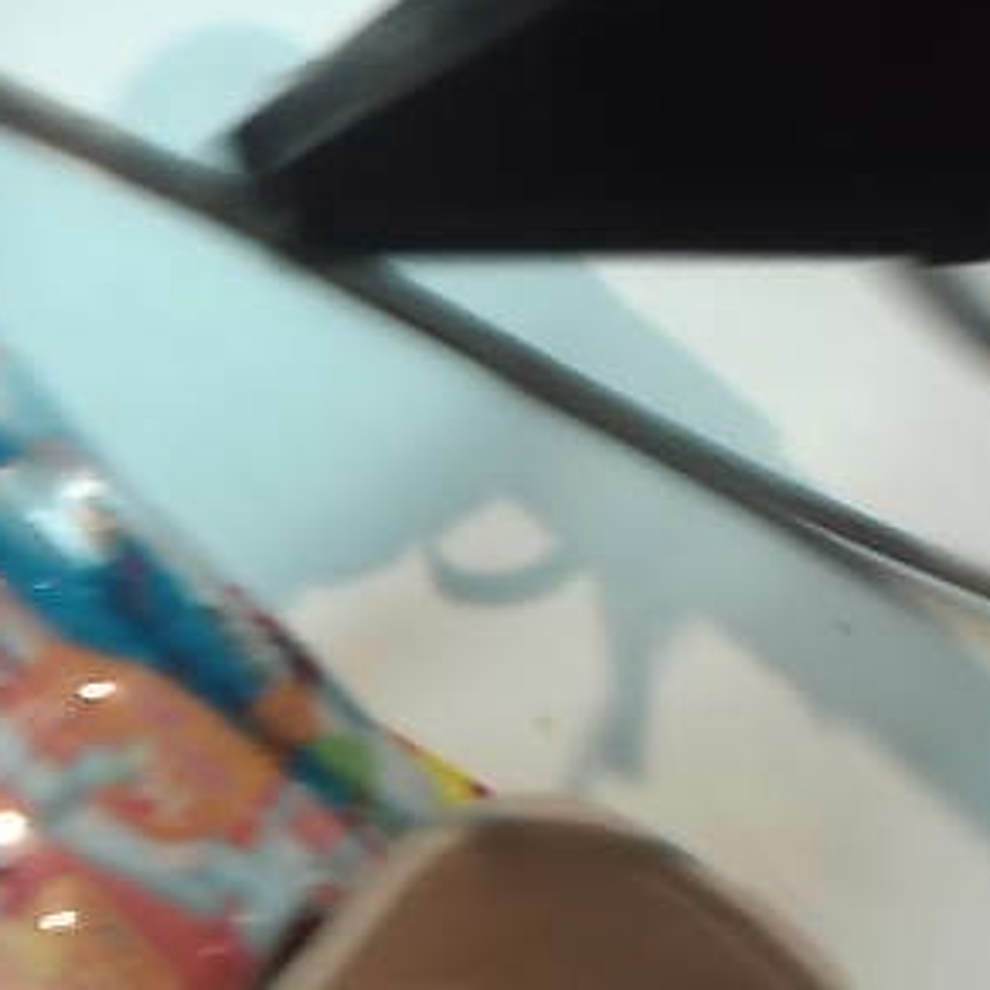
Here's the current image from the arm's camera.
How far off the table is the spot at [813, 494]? 0.000 m.
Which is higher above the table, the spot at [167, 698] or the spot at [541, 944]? The spot at [167, 698].
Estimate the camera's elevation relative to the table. 0.238 m.
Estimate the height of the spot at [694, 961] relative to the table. 0.038 m.
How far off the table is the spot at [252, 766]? 0.058 m.
